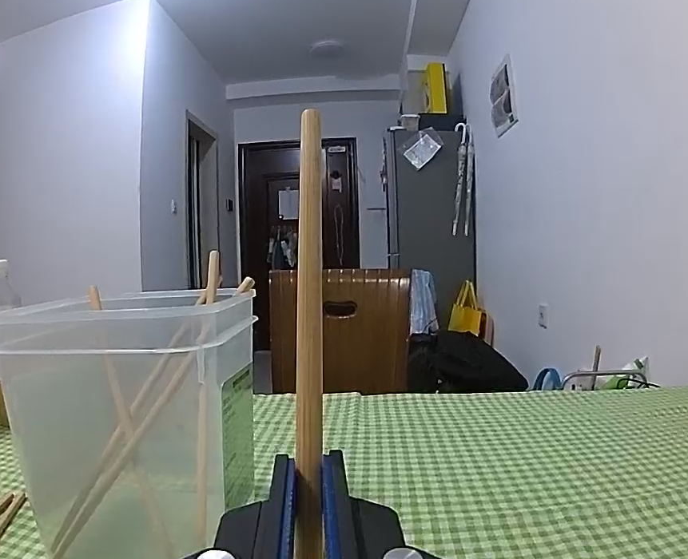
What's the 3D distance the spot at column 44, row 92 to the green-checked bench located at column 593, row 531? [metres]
3.49 metres.
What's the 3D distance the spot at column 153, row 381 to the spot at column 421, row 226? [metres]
2.95 metres.
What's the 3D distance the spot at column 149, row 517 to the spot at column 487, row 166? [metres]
2.74 metres.
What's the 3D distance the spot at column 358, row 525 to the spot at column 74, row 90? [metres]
3.32 metres.
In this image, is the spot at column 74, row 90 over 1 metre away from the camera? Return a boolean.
True
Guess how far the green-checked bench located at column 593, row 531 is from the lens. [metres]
0.30 metres.
